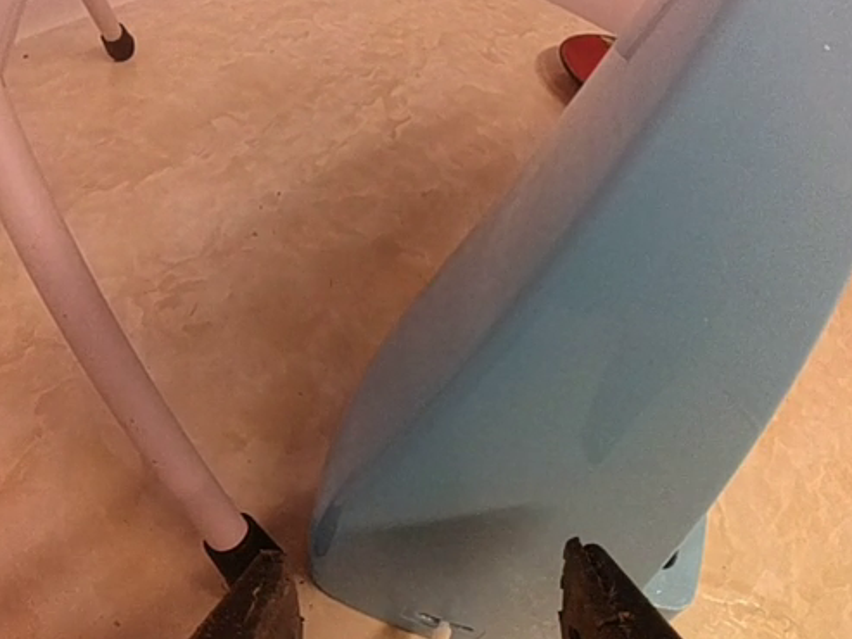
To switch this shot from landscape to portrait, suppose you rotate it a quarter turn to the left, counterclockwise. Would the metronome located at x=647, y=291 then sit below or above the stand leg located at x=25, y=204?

above

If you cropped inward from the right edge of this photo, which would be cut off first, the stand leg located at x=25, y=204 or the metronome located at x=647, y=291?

the metronome

